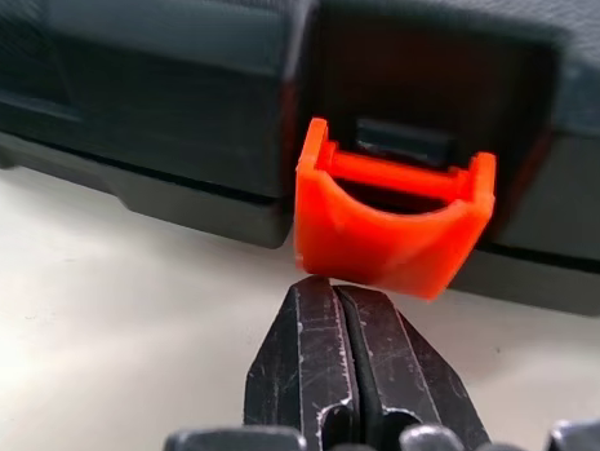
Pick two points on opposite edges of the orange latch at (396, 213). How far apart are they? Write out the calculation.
Physical size ≈ 2.7 cm
Edge pixels: (296, 193), (482, 231)
Apparent size = sqrt((482 - 296)^2 + (231 - 193)^2) = 190 px
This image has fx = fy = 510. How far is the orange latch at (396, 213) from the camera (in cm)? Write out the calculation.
Distance = focal length * physical size / apparent size = 510 * 2.7 / 190 = 7.2 cm
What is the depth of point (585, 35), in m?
0.06
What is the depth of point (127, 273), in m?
0.12
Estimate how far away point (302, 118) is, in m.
0.08
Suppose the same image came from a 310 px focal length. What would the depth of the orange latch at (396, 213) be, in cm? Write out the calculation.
Distance = focal length * physical size / apparent size = 310 * 2.7 / 190 = 4.4 cm
